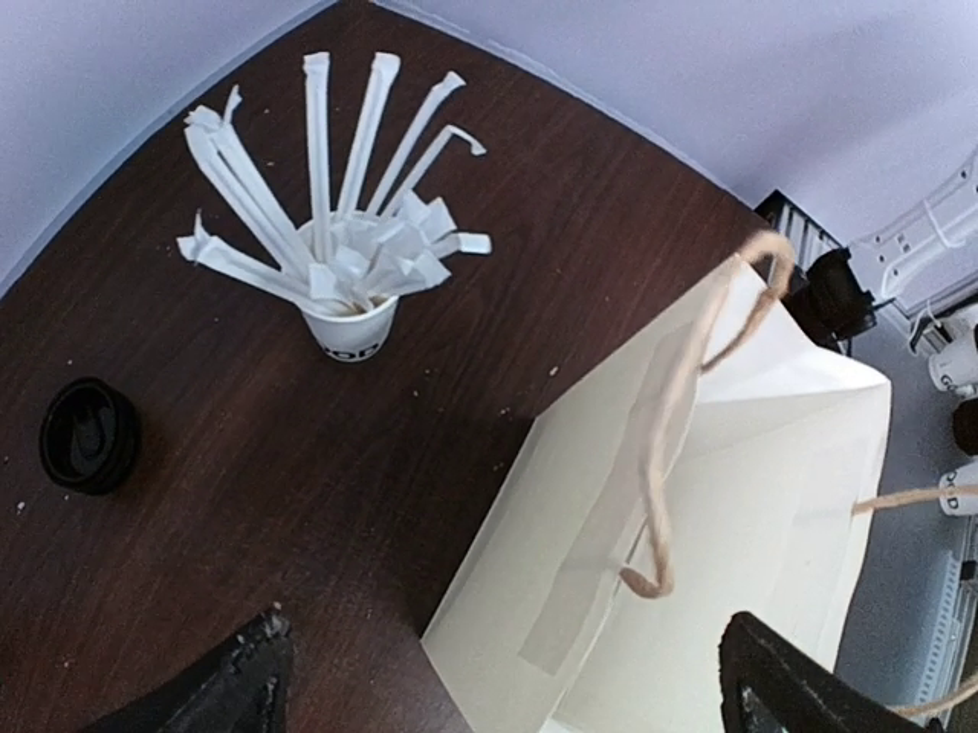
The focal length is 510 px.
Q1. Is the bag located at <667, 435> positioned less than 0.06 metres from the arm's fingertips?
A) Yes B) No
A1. B

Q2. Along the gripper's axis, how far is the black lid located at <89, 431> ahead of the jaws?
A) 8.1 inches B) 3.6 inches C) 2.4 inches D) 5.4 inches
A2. A

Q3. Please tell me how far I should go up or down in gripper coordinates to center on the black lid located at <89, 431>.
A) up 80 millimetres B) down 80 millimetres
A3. B

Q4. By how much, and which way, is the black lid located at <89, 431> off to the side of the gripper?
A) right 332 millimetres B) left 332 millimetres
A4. B

